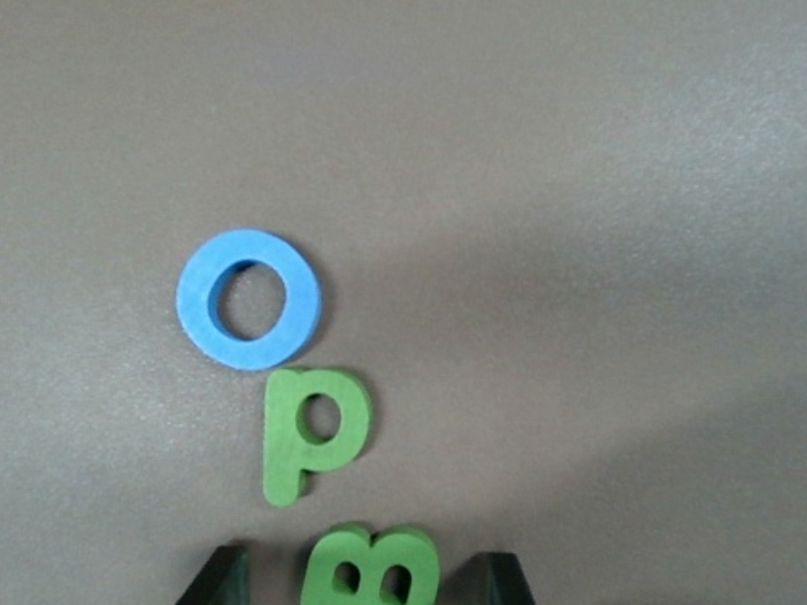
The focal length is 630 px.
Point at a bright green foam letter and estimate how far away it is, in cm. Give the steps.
Position in the image: (346, 591)
Edge pixels: (309, 562), (437, 589)
Size in pixels = √((437 − 309)² + (589 − 562)²) = 131 px
Physical size ≈ 3.1 cm
Depth = focal length × physical size / size in pixels = 630 × 3.1 / 131 = 14.9 cm
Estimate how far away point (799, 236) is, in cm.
14.9
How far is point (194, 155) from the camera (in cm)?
15.0
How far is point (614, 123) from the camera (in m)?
0.148
